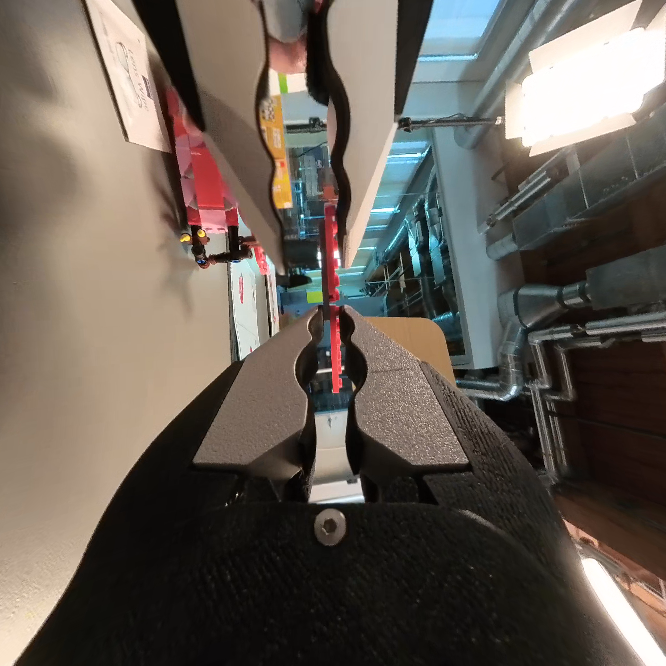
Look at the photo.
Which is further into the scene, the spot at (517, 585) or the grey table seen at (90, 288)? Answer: the grey table seen at (90, 288)
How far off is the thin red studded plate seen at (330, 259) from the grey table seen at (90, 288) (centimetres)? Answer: 9.5 cm
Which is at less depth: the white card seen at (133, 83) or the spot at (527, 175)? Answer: the white card seen at (133, 83)
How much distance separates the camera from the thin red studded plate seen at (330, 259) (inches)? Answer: 5.3 in
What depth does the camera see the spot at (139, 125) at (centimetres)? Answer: 14.2 cm
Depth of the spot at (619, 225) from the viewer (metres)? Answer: 2.301 m
